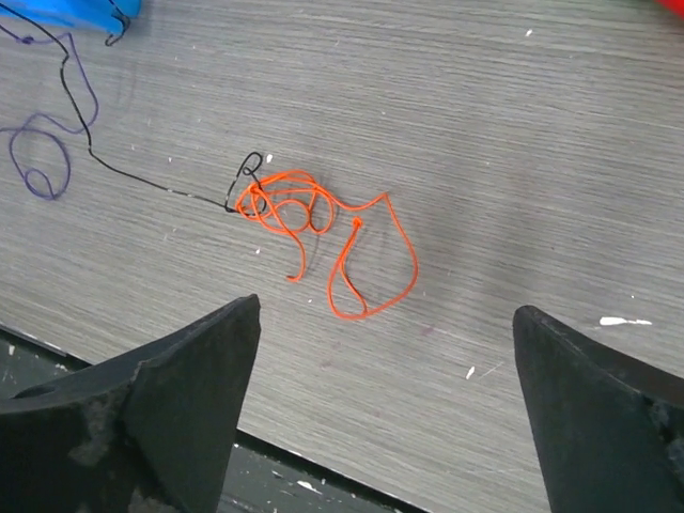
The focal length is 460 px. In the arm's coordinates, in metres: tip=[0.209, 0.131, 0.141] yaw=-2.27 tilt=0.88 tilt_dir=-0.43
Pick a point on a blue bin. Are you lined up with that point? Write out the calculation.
Blue bin: pixel (87, 20)
Spot straight below the gripper: (457, 278)
Offset right in the image ≈ -0.228 m
Offset up in the image ≈ 0.160 m
Image right, in the arm's axes = (cos(yaw), sin(yaw)) = (cos(-2.27), sin(-2.27)) = (-0.644, -0.765)
Image up, in the arm's axes = (-sin(yaw), cos(yaw)) = (0.765, -0.644)
Move = offset right × image right + offset up × image up = -0.228 × (-0.644, -0.765) + 0.160 × (0.765, -0.644) = (0.269, 0.071) m
Goal = tip + move = (0.209, 0.131) + (0.269, 0.071) = (0.478, 0.202) m
Length of the move = √(0.269² + 0.071²) = 0.278 m
Lined up (within 0.02 m)? 0.278 ≥ 0.02, so no
